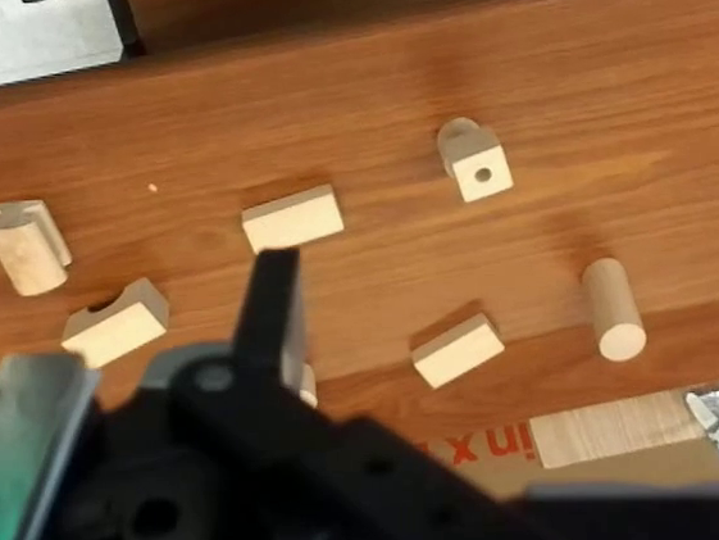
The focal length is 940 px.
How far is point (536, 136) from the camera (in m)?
0.597
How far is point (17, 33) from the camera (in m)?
1.314
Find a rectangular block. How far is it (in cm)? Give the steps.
Pixel: (296, 219)
Opposite edges: (247, 235), (337, 206)
Apparent size = √((337 − 247)² + (235 − 206)²) = 95 px
Actual size ≈ 6.2 cm
Distance from the camera = focal length × actual size ÷ apparent size = 940 × 6.2 ÷ 95 = 61.3 cm
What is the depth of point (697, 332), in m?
0.700
